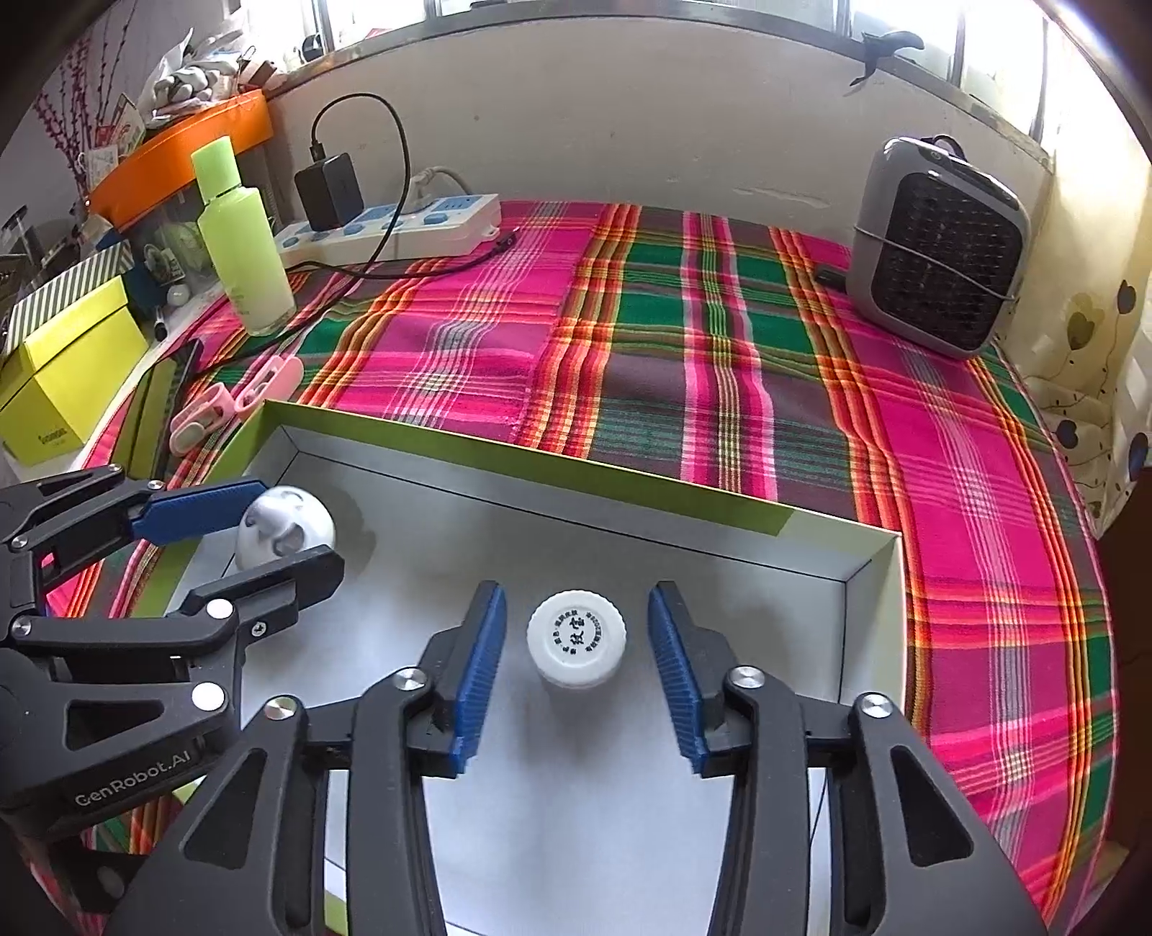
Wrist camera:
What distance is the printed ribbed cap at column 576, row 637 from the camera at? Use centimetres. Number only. 11.2
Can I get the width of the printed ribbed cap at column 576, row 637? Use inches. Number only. 1.0
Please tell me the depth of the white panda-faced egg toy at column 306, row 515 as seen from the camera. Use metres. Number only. 0.128
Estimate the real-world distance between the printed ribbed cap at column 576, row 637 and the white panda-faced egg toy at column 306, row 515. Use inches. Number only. 3.8
